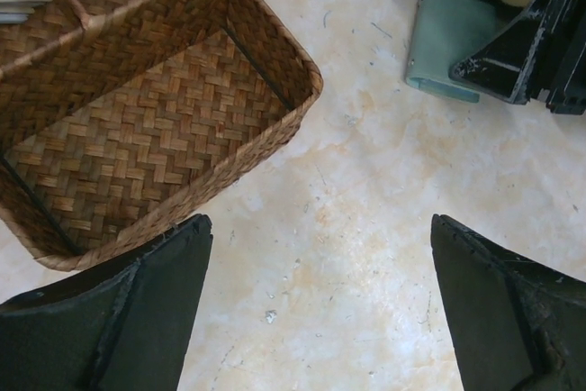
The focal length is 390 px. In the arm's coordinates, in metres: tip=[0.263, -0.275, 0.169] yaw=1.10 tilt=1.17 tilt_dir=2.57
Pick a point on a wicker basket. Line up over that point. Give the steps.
Wicker basket: at (97, 136)
Spot straight below the gripper: (269, 257)
Offset right in the image ≈ -0.128 m
Offset up in the image ≈ 0.080 m
Image right, in the arm's axes = (cos(yaw), sin(yaw)) = (cos(1.10), sin(1.10)) = (0.454, 0.891)
Image up, in the arm's axes = (-sin(yaw), cos(yaw)) = (-0.891, 0.454)
Move = offset right * image right + offset up * image up = -0.128 * (0.454, 0.891) + 0.080 * (-0.891, 0.454) = (-0.129, -0.078) m
Target = tip + move = (0.263, -0.275) + (-0.129, -0.078) = (0.134, -0.353) m
Distance to move = sqrt((-0.129)^2 + (-0.078)^2) = 0.151 m
Lined up already (within 0.02 m)? 0.151 >= 0.02, so no
